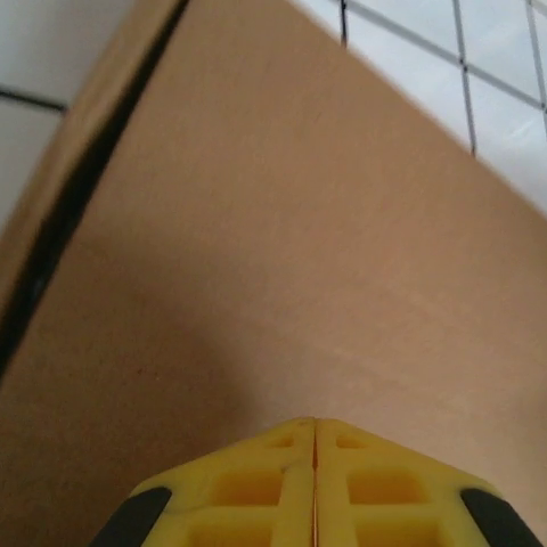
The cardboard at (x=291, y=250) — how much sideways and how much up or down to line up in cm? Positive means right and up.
(-0.6, +2.3)

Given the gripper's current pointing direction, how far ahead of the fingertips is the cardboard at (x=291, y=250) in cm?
4.7

